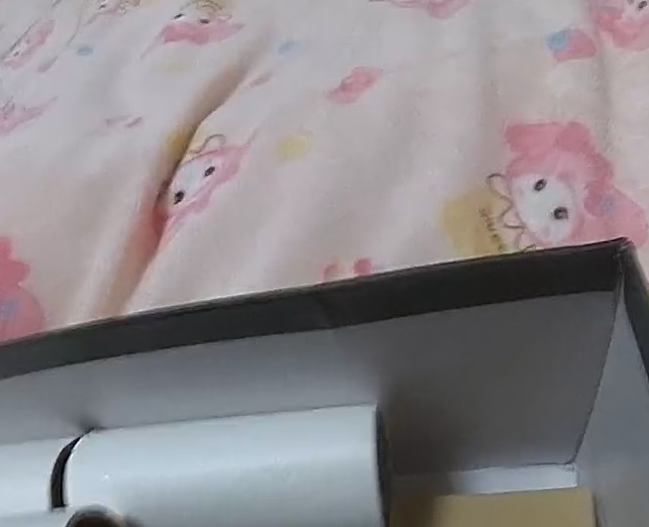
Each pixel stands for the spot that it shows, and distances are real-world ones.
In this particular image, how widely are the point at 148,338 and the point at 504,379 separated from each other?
9.6 centimetres

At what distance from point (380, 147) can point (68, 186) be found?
0.538ft

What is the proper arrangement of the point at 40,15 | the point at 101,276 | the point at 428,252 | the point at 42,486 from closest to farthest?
the point at 42,486, the point at 428,252, the point at 101,276, the point at 40,15

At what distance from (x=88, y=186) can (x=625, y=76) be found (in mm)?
284

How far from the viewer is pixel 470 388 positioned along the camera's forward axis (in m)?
0.164

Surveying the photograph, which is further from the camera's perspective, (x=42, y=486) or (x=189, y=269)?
(x=189, y=269)

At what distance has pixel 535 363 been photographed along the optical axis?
0.156 m

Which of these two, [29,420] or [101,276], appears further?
[101,276]

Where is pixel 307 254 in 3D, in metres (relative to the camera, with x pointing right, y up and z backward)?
(-0.007, 0.004, -0.257)

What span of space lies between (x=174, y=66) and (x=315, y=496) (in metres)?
0.330

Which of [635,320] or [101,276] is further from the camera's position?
[101,276]

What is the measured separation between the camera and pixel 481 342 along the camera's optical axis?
0.151 m

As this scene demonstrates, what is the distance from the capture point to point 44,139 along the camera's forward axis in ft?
1.121

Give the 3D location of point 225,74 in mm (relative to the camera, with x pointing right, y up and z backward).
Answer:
(-58, 125, -383)

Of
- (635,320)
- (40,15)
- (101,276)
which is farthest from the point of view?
(40,15)

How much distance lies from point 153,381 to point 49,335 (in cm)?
3.3

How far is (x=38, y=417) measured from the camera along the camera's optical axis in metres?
0.180

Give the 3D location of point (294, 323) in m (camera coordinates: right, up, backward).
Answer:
(-0.007, -0.015, -0.149)

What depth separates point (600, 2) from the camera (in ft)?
1.060

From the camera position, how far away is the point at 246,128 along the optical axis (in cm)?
32.7

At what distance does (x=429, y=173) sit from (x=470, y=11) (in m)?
0.140

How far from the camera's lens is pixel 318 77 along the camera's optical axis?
0.318 metres

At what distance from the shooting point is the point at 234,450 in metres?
0.164
